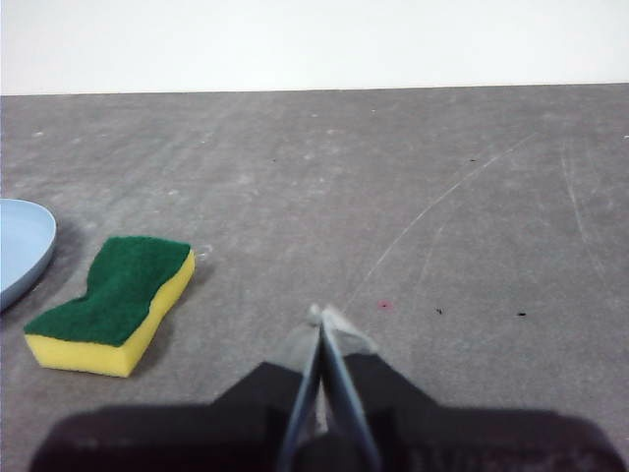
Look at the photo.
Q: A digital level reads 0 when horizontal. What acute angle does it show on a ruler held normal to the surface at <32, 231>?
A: 51°
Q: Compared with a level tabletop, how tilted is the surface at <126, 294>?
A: 17°
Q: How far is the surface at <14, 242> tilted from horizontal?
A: 14°
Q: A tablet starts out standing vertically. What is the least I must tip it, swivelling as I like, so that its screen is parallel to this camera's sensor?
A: 34°
